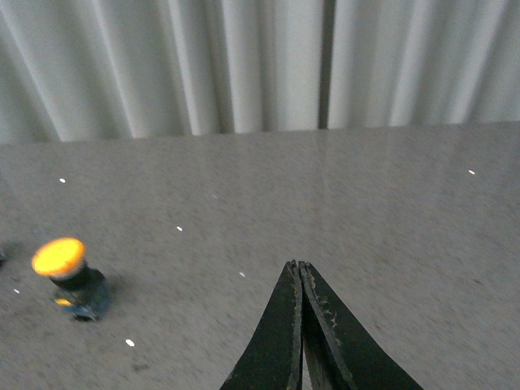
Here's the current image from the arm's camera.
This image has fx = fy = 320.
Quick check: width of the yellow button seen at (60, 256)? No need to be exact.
around 4 cm
